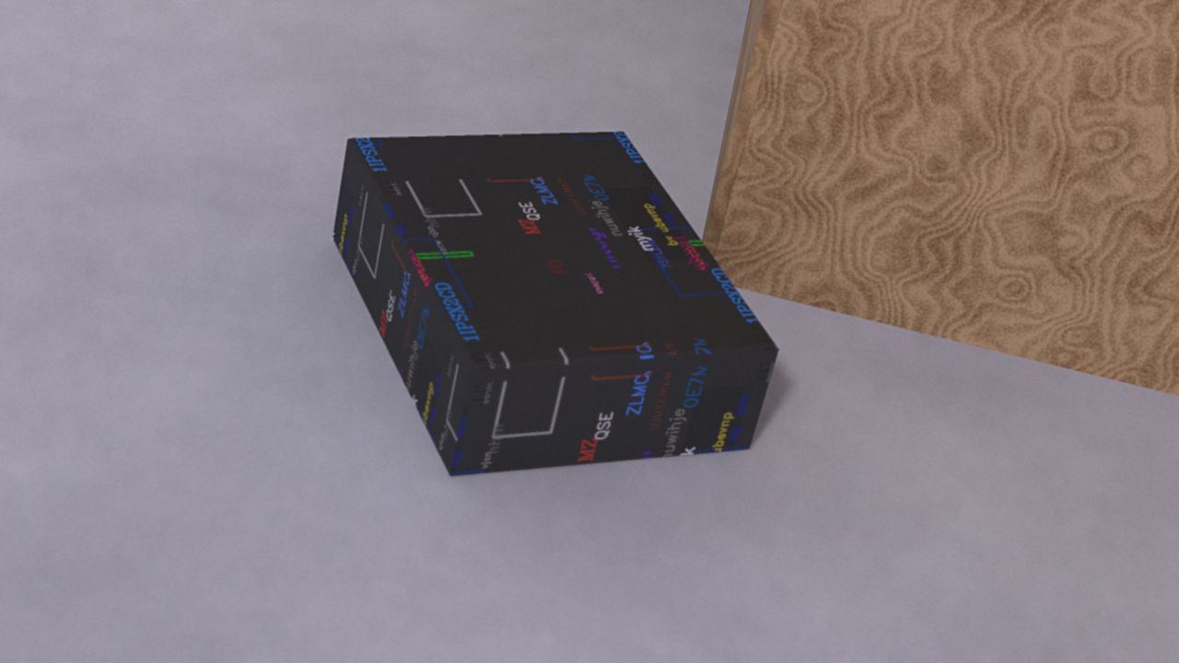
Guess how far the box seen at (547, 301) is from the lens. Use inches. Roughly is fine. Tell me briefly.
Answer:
19 in or so.
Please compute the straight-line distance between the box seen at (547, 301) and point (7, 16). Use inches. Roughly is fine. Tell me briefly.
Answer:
Roughly 8 in.
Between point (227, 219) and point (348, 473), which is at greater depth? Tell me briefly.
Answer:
That would be point (227, 219).
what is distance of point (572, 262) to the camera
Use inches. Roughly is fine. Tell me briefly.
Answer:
The depth is 19 in.
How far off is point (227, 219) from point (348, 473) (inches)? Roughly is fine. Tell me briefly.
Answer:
Close to 4 in.
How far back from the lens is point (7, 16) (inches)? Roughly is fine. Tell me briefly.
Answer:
23 in.
